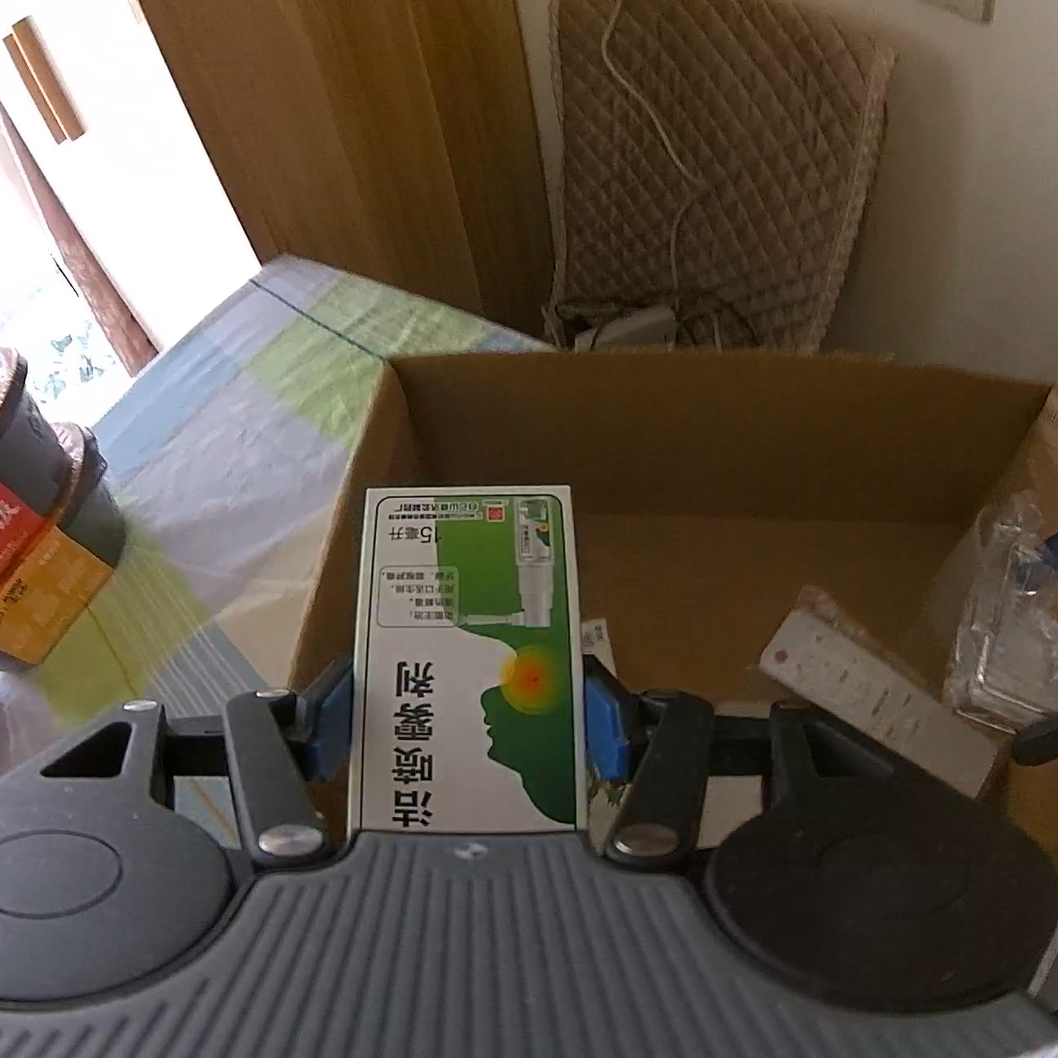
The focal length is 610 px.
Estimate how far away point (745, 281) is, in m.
0.675
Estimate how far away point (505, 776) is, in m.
0.127
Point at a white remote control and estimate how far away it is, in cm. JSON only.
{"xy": [882, 705], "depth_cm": 24.0}
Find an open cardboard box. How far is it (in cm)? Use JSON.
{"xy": [646, 424], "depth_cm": 27.5}
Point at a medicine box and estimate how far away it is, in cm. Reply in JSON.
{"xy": [471, 652], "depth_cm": 14.0}
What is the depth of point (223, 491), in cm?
41.8
